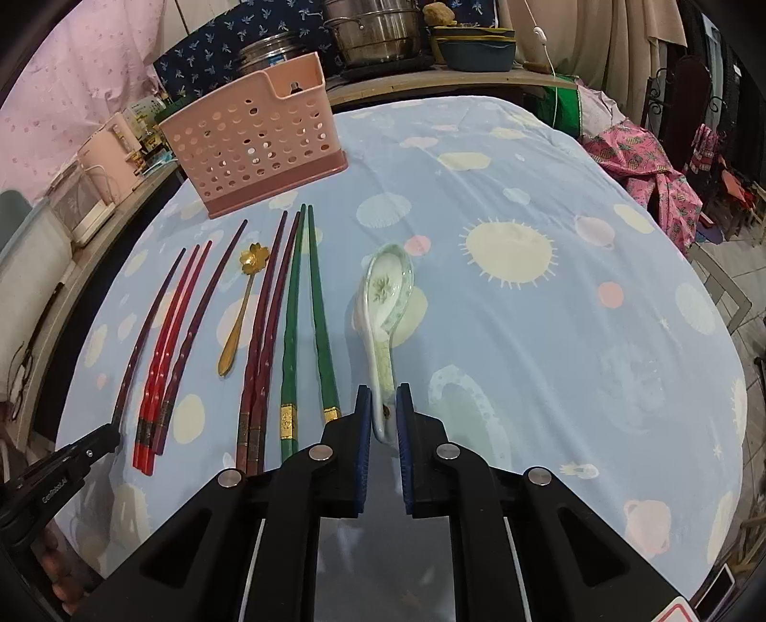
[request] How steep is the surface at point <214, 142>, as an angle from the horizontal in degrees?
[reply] 89°
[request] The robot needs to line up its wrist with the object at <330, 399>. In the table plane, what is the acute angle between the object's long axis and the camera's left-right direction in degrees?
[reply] 81°
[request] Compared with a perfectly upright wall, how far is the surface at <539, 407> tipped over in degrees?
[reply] 90°
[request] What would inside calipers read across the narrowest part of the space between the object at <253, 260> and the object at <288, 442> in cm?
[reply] 3 cm
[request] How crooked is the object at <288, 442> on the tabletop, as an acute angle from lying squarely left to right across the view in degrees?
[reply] 88°
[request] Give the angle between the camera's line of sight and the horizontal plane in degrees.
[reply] 52°
